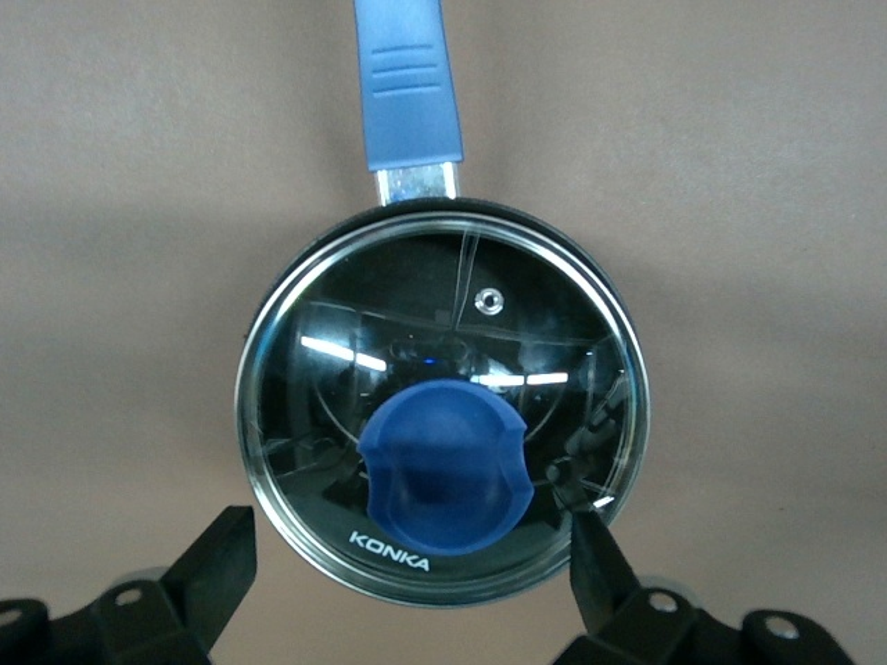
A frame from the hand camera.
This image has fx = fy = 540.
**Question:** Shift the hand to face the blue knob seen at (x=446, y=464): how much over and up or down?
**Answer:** Right: 1.0 centimetres; up: 1.8 centimetres.

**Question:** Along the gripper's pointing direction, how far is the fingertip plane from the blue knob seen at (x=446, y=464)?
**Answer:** 1.7 centimetres.

